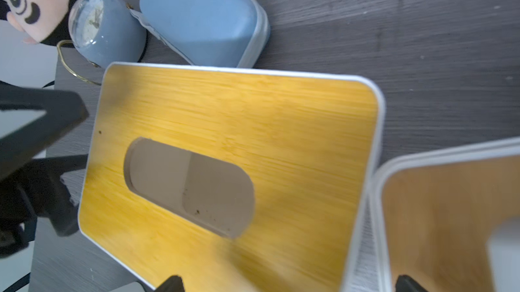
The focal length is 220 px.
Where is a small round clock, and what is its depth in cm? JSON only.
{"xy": [100, 28], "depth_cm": 26.5}
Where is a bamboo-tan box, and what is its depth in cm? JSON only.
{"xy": [465, 200], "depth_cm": 9.9}
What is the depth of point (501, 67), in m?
0.143
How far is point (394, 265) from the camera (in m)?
0.108
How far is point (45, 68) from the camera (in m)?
0.451
